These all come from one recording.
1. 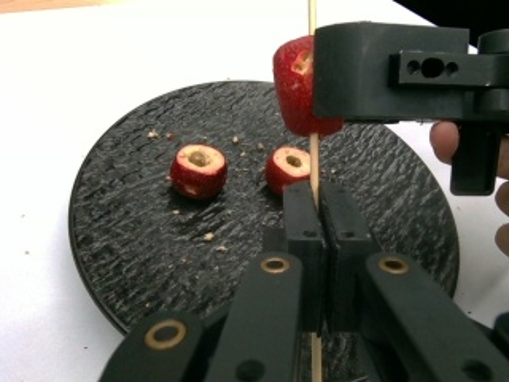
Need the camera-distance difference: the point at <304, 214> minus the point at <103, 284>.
approximately -6 cm
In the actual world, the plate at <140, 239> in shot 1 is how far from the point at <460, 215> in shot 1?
approximately 20 cm
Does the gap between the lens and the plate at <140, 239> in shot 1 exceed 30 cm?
no
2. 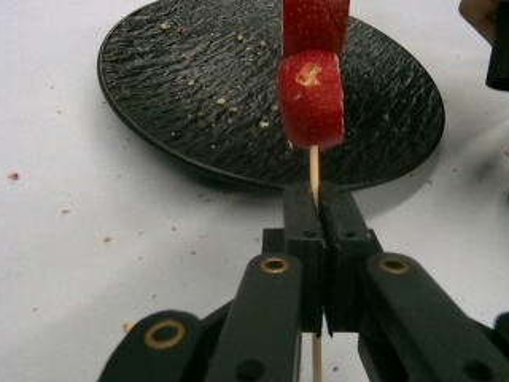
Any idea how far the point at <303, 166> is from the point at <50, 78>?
approximately 16 cm
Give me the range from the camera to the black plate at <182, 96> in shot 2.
approximately 20 cm
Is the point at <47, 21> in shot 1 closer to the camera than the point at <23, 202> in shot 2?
no
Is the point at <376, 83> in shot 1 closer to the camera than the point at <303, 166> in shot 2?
yes
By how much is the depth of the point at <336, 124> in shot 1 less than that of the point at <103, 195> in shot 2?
7 cm
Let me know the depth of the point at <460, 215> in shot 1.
approximately 23 cm
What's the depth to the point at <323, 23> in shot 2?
approximately 9 cm
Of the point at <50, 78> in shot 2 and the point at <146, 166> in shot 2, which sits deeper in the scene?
the point at <50, 78> in shot 2
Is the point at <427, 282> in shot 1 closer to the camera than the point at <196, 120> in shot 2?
yes
